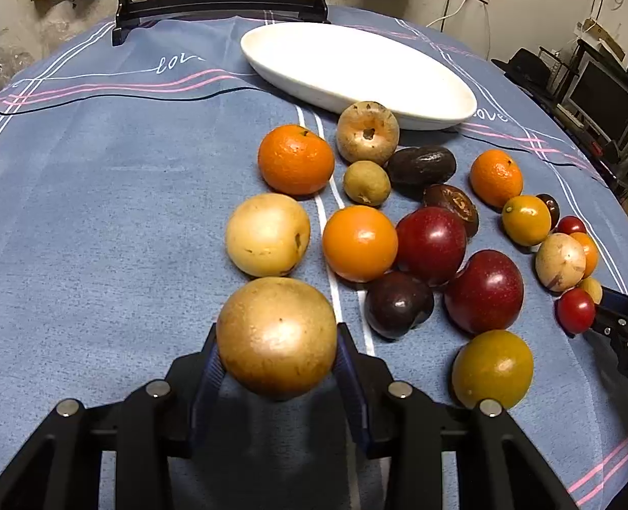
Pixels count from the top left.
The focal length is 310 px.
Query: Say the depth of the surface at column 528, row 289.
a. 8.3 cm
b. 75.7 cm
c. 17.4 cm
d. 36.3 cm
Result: c
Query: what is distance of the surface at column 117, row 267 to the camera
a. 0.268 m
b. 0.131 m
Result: b
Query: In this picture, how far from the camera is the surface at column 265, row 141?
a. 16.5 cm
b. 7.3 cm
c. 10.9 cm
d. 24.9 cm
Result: a
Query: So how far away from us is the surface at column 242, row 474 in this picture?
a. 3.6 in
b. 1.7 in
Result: a
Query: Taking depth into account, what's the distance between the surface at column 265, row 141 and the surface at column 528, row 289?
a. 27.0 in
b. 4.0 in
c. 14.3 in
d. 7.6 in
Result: d
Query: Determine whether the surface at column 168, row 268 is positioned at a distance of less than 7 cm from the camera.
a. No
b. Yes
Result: a
